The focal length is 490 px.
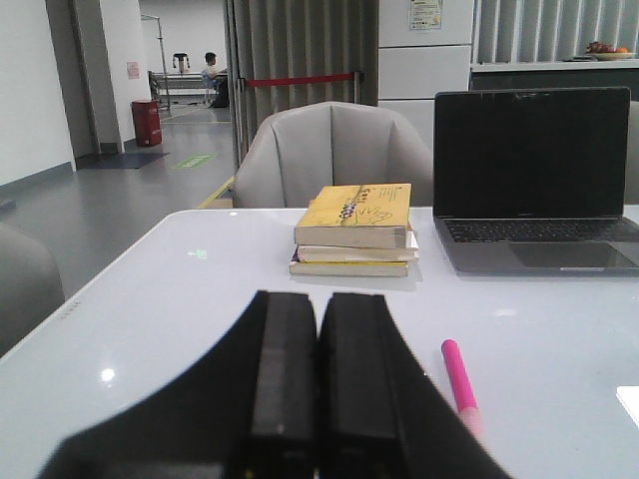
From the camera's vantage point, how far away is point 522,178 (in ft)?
2.617

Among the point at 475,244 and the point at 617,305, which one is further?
the point at 475,244

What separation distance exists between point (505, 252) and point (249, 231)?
1.304 ft

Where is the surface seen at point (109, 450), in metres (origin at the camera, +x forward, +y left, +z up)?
(0.065, 0.028, -0.031)

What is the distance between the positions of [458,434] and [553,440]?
34.3 centimetres

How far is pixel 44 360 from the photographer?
47.7 cm

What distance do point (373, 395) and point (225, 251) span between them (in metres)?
0.667

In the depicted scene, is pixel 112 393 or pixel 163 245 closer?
pixel 112 393

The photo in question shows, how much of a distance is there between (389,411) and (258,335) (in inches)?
1.24

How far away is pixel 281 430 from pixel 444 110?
30.45 inches

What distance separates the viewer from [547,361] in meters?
0.447

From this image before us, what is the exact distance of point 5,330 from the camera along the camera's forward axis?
2.285 feet

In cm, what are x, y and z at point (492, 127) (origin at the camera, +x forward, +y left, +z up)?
(78.9, -27.6, 14.5)

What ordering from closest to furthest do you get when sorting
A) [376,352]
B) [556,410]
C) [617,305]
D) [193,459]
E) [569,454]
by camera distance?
[193,459], [376,352], [569,454], [556,410], [617,305]

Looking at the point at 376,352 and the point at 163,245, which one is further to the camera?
the point at 163,245

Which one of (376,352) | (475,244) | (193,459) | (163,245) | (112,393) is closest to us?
(193,459)

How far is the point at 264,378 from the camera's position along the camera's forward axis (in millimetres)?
84

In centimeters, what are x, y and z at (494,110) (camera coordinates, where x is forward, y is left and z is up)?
(78.5, -27.8, 17.1)

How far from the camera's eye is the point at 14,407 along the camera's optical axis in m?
0.412

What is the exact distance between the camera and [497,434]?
0.363m

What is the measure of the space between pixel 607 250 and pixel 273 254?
0.455 m

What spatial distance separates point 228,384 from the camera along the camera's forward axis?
3.19 inches

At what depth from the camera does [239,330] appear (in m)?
0.099
